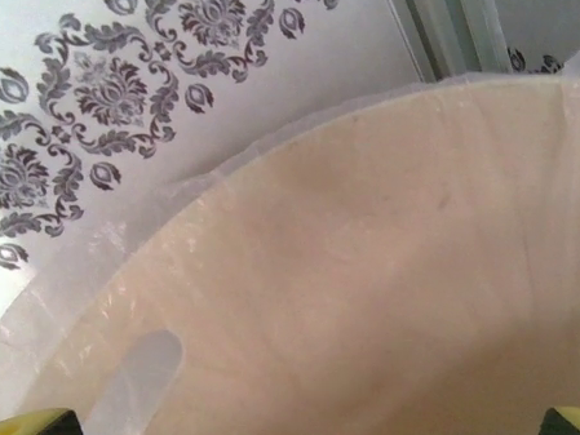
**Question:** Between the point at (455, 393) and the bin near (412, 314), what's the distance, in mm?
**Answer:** Estimated: 66 mm.

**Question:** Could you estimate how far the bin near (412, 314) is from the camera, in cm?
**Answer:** About 25.5 cm.

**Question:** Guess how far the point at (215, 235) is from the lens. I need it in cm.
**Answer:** It's about 21.0 cm away.

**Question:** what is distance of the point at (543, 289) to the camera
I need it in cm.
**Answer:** It's about 21.8 cm away.

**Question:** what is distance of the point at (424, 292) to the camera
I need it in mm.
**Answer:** I'd estimate 243 mm.

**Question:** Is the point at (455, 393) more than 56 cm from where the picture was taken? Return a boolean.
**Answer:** False

